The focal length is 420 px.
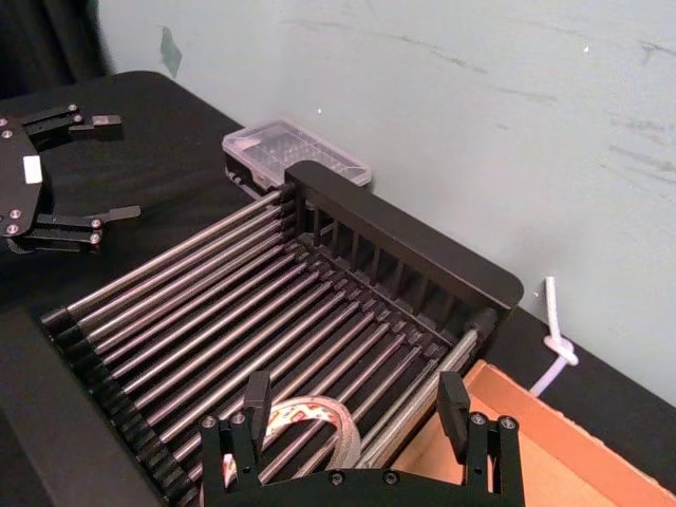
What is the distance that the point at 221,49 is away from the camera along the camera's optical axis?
1.764 ft

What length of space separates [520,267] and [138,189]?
409 mm

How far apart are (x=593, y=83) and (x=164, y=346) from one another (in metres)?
0.35

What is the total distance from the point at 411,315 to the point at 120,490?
226 mm

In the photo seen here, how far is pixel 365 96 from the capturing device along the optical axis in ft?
1.32

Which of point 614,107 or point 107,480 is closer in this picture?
point 107,480

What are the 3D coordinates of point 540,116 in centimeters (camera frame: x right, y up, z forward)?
(14.2, 10.2, 29.3)

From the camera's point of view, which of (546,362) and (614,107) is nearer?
(614,107)

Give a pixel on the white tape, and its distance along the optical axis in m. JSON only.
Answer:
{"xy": [301, 417], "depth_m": 0.270}

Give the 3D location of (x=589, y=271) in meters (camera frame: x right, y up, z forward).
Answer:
(0.194, -0.010, 0.322)

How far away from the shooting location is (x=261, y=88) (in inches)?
20.34

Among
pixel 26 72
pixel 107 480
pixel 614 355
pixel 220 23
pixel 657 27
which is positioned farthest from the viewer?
pixel 26 72

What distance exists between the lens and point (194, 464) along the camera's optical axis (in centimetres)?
26.1

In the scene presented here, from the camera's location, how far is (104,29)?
0.79 meters

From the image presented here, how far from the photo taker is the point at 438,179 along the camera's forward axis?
38.6 cm

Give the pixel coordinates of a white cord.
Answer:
(551, 329)

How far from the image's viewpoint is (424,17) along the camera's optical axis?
320 mm

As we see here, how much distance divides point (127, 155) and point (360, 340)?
0.39 metres

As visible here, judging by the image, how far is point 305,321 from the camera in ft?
1.10
